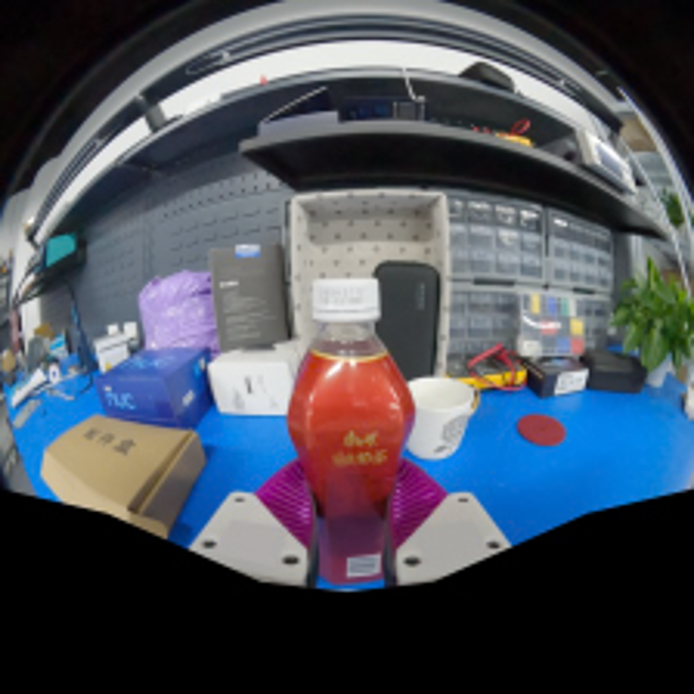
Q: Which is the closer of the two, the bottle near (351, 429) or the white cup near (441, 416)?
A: The bottle.
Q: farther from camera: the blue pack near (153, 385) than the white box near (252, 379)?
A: Nope.
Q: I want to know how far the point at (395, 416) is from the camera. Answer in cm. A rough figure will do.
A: 9 centimeters.
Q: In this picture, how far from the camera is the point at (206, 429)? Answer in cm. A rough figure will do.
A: 38 centimeters.
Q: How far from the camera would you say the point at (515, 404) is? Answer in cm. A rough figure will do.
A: 39 centimeters.
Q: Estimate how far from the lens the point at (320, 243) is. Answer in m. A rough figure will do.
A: 0.46 meters.
